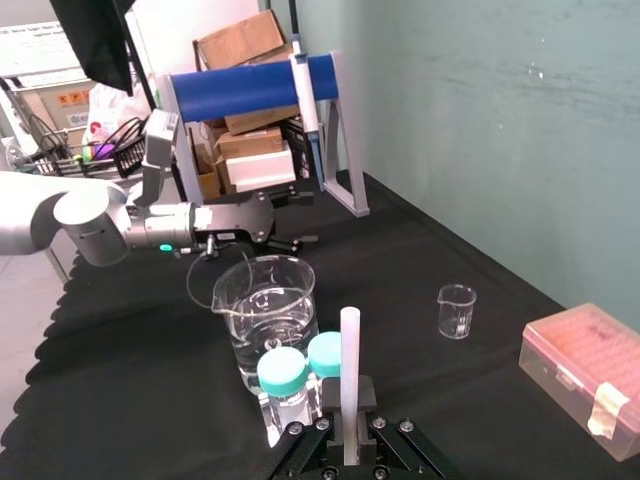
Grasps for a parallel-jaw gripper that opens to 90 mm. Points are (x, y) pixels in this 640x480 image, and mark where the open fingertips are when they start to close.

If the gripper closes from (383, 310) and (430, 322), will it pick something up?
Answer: No

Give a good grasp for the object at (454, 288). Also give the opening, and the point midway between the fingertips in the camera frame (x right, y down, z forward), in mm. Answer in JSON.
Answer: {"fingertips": [[428, 311], [482, 320]], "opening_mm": 60, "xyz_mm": [150, 80, 448]}

